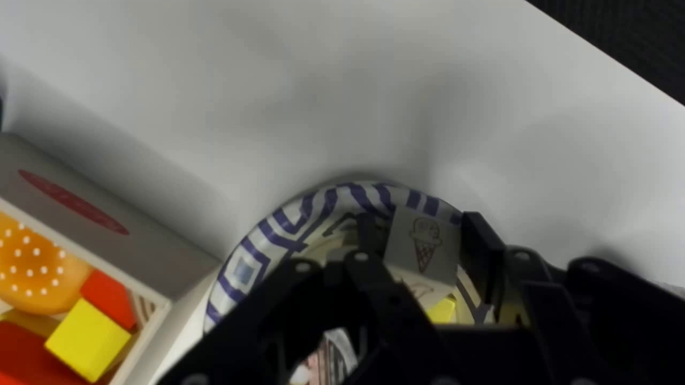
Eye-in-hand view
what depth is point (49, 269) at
Close to 18.6 cm.
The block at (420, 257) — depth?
15.4 cm.
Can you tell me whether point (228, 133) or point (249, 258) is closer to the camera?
Point (249, 258) sits closer.
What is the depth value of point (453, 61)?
It's 20.3 cm away.
